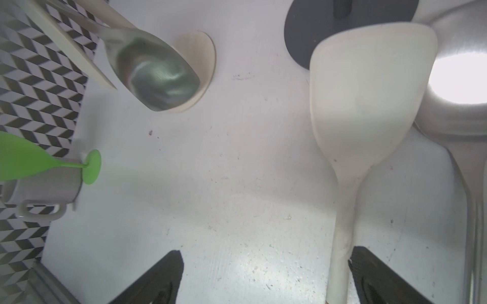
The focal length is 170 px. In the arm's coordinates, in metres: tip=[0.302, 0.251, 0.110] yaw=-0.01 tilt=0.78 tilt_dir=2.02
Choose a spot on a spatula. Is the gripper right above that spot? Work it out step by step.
Spatula: pixel (369, 91)
Going straight down, the gripper lands at: (293, 227)
Gap right in the image ≈ 0.080 m
Gap up in the image ≈ 0.121 m
Image right, in the arm's axes = (cos(yaw), sin(yaw)) = (cos(-0.01), sin(-0.01)) = (1.000, -0.010)
Image up, in the arm's axes = (-sin(yaw), cos(yaw)) = (0.010, 1.000)
Move = gap right × image right + gap up × image up = 0.080 × (1.000, -0.010) + 0.121 × (0.010, 1.000) = (0.081, 0.120) m
Goal = tip + move = (0.302, 0.251) + (0.081, 0.120) = (0.383, 0.371) m
Distance to move = √(0.081² + 0.120²) = 0.145 m
Lined up (within 0.02 m)? 0.145 ≥ 0.02, so no
